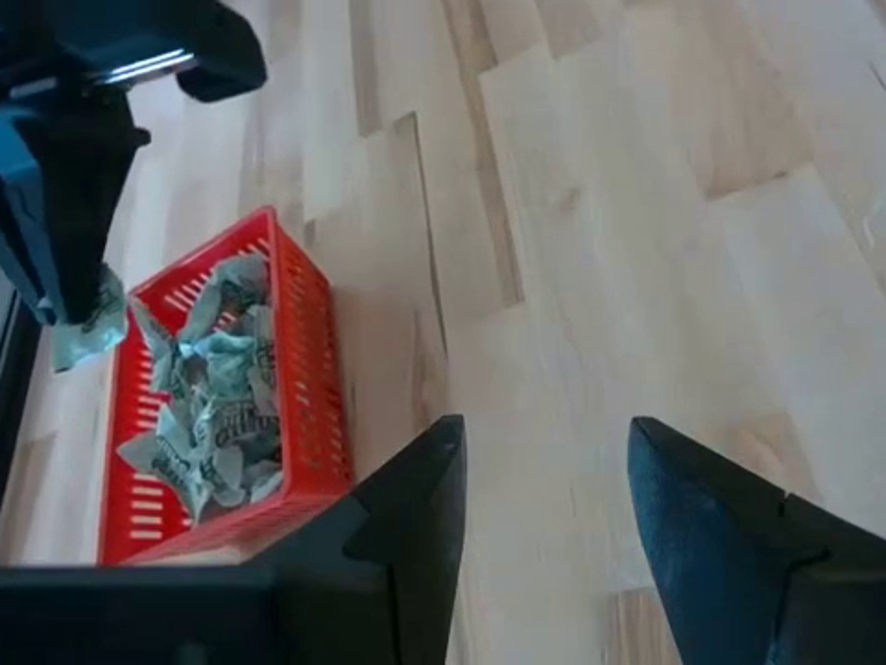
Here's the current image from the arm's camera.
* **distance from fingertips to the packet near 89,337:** 196 millimeters
